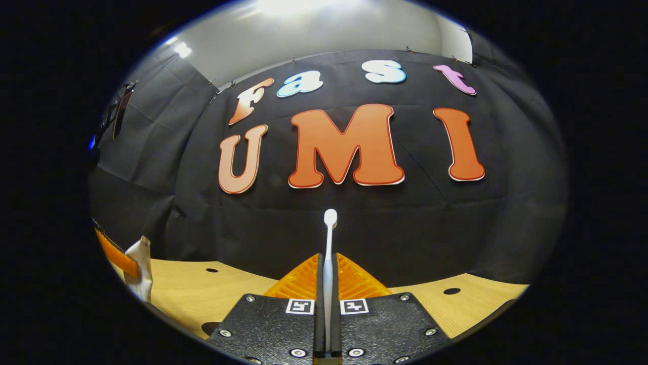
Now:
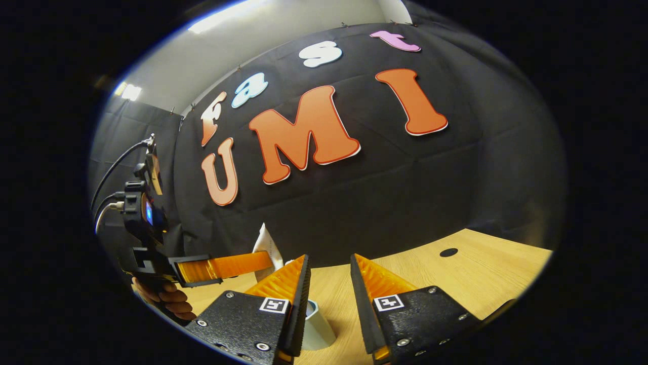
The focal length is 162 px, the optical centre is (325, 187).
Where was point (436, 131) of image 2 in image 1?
[473, 180]
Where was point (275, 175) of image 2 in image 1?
[303, 180]
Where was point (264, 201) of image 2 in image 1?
[279, 203]
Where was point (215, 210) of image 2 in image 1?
[218, 195]
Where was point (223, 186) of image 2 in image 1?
[237, 173]
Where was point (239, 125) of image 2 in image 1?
[279, 115]
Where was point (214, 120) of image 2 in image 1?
[252, 103]
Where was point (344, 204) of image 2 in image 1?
[367, 230]
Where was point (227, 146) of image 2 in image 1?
[258, 133]
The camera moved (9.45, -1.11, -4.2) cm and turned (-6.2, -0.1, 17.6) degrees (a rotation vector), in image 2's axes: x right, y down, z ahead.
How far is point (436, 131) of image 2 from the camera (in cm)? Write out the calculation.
Same point in image 1: (473, 180)
Lens distortion: too large to triangulate
Depth ≈ 38.6 cm
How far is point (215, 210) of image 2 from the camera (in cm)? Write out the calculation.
Same point in image 1: (218, 195)
Lens distortion: too large to triangulate
Depth ≈ 71.5 cm
